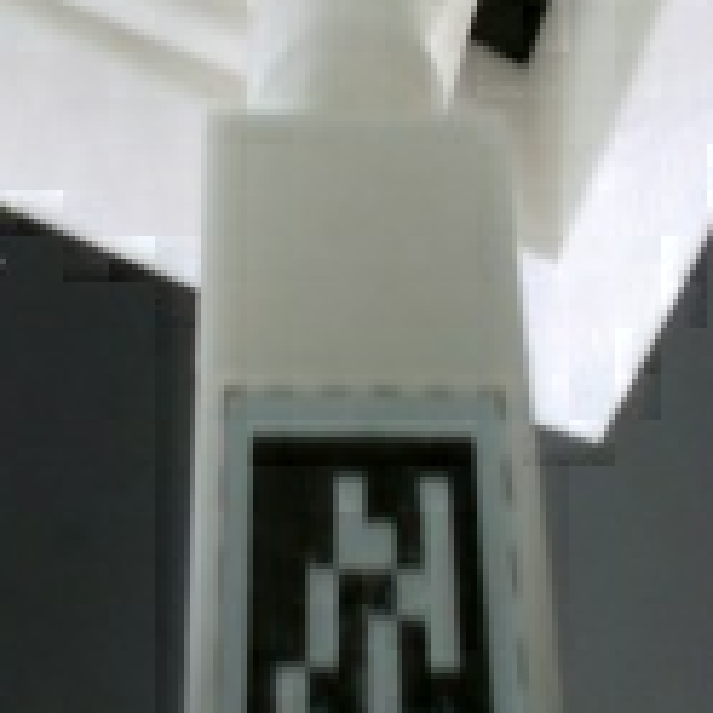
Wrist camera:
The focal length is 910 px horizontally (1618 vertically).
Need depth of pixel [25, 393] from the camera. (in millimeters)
Depth: 191 millimeters.
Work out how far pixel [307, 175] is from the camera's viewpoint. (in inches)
About 3.1 inches from the camera.
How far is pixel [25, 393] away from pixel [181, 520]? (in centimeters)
About 3.9 centimeters.
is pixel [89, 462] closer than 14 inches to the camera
yes
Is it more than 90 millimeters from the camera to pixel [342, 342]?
no
